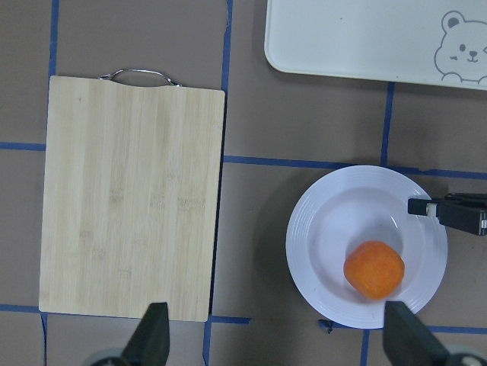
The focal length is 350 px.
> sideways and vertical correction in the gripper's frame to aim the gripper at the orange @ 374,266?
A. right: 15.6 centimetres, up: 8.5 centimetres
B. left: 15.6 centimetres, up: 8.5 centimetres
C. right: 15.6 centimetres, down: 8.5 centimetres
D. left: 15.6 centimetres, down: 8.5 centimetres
C. right: 15.6 centimetres, down: 8.5 centimetres
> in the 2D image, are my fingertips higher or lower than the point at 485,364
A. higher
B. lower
A. higher
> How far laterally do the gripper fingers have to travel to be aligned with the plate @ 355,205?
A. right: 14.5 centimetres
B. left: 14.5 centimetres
A. right: 14.5 centimetres
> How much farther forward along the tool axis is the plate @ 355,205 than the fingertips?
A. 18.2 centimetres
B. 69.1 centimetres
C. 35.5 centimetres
C. 35.5 centimetres
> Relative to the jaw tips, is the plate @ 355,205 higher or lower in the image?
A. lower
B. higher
B. higher
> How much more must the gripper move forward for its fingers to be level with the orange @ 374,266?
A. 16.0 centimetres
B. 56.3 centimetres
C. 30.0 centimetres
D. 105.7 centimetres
C. 30.0 centimetres
